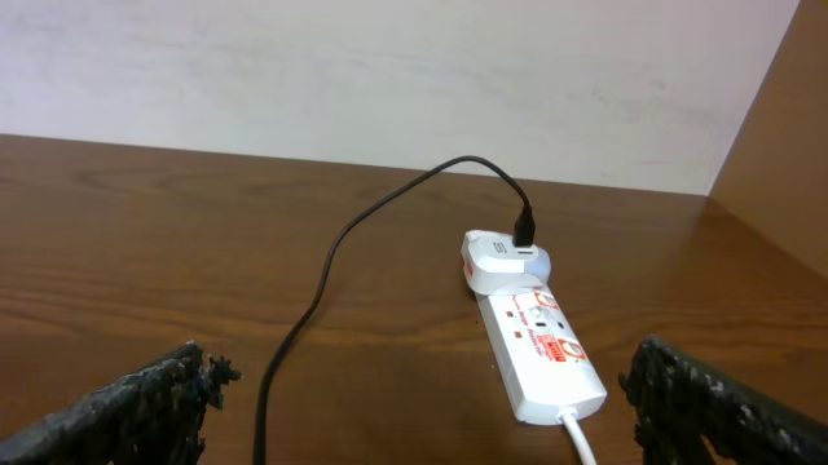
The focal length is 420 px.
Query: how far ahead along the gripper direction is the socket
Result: ~6.7 inches
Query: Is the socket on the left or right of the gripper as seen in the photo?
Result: right
